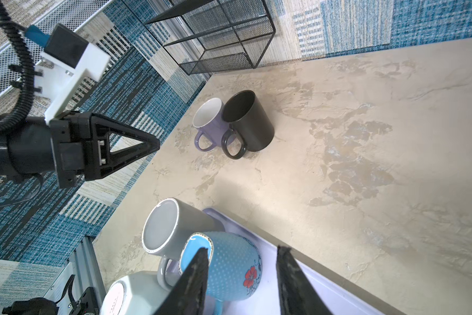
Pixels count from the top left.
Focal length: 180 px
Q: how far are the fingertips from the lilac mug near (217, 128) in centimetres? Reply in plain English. I'd put it at 34.8 cm.
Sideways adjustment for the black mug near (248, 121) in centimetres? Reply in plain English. Just about 1.5 cm to the right.
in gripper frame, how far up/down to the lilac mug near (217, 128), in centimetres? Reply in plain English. It's 4.6 cm down in the gripper's frame.
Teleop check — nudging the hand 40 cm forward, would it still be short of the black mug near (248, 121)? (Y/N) N.
